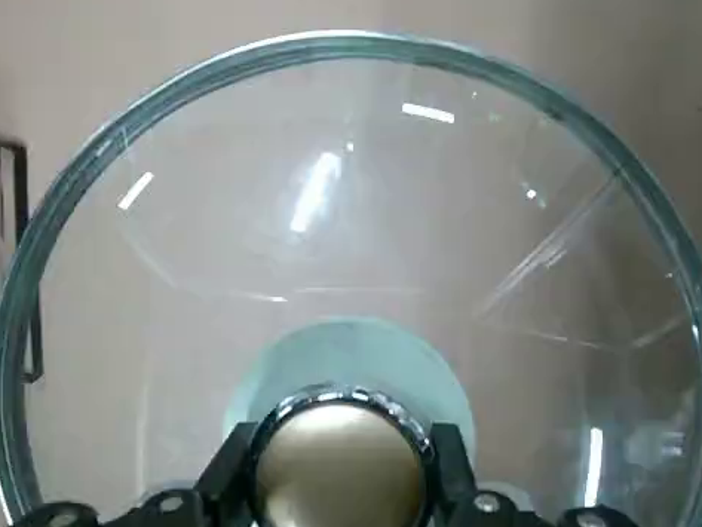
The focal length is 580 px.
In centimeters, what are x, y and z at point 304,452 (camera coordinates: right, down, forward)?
(-1.0, 4.3, 13.2)

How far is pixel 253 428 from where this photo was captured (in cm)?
14.2

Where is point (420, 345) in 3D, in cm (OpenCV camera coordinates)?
(1.9, 2.2, 15.7)

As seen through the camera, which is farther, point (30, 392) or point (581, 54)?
point (581, 54)

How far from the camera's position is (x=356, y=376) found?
0.148 meters

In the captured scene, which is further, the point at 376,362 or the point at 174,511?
the point at 376,362

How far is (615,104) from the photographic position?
411mm

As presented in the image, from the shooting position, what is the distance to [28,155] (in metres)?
0.501

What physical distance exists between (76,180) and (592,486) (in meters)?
0.228

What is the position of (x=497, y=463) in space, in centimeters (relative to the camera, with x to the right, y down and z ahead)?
(8.8, 12.0, 33.9)

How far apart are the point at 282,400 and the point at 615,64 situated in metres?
0.380

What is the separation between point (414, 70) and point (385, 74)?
12 mm

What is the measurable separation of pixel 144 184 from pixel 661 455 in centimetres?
22.9

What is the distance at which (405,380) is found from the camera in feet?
0.494

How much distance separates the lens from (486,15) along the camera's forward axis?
40.9cm

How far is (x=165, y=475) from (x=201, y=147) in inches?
7.15

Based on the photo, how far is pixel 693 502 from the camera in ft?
0.598

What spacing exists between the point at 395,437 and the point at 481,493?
29 millimetres

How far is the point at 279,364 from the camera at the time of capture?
15.6cm

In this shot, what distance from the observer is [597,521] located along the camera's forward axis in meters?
0.096

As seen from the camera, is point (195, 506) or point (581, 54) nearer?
point (195, 506)

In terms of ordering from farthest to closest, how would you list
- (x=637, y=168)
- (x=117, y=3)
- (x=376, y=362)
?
(x=117, y=3), (x=637, y=168), (x=376, y=362)

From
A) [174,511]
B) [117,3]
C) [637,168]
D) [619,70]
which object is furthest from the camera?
[117,3]
